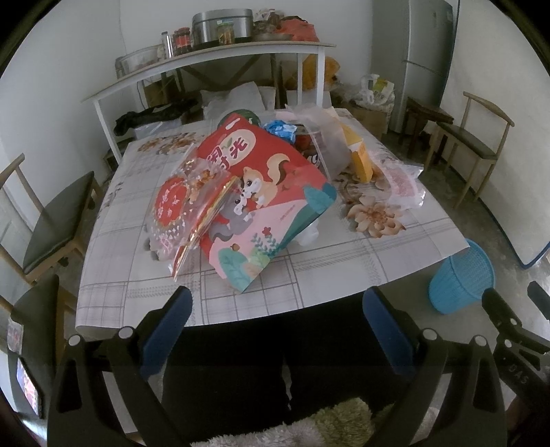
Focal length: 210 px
In the real scene, point 400,267 and the big red squirrel-print carton at 261,192 are separated by 17.8 centimetres, point to point.
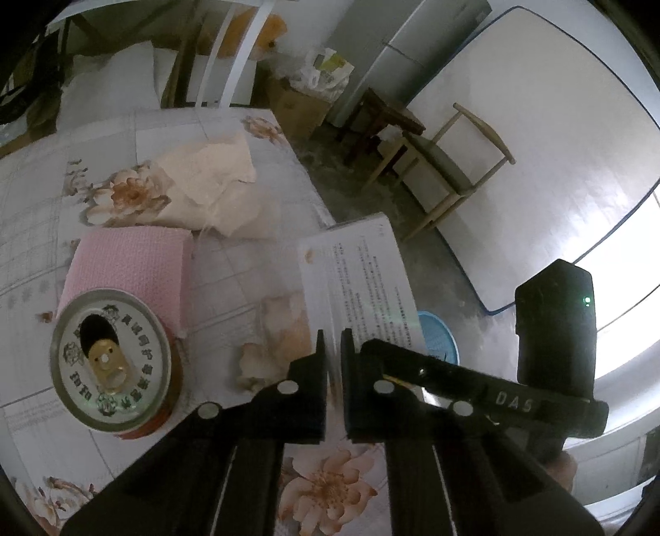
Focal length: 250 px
In the real scene, the wooden chair at 445,165 and the blue basket at 441,338 are separated by 79.0 centimetres, point to point.
